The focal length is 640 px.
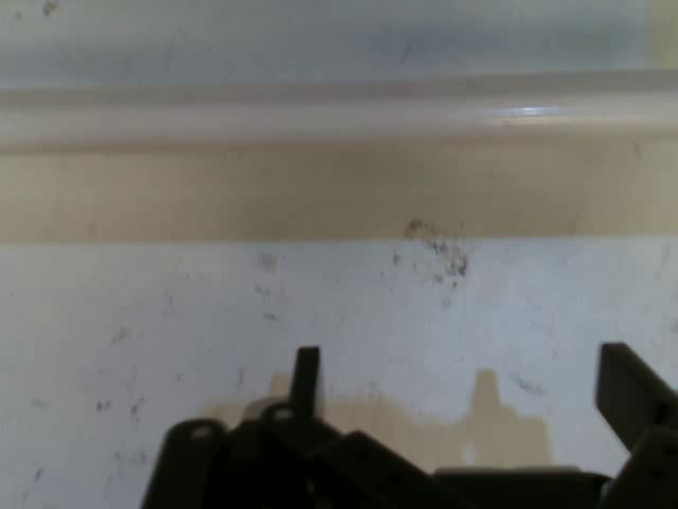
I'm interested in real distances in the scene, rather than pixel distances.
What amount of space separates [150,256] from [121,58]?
0.340 ft

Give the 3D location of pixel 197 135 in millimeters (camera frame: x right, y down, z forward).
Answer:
(-43, -36, 196)

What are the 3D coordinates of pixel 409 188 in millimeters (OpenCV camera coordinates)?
(33, -31, 306)

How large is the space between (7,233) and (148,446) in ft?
0.410

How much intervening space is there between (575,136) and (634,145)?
13.3cm

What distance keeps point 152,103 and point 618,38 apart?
23.1cm

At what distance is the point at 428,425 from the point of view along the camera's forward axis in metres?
0.286

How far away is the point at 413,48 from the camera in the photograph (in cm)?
31.8

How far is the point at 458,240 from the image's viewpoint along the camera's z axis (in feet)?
0.985

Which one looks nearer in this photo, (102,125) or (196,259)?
(102,125)

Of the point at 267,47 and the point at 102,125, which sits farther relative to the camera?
the point at 267,47

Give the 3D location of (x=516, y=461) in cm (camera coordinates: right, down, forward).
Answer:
(7.7, 9.1, 28.1)

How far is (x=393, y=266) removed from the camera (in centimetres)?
30.0

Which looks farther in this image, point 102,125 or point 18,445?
point 18,445

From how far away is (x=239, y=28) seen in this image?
326 mm

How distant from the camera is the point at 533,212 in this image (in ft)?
0.984

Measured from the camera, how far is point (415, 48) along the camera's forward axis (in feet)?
1.044

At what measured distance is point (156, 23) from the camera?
33.0 centimetres

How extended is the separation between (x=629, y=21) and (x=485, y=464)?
22.1 cm

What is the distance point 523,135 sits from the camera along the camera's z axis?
190 mm

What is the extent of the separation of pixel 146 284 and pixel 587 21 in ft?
0.813
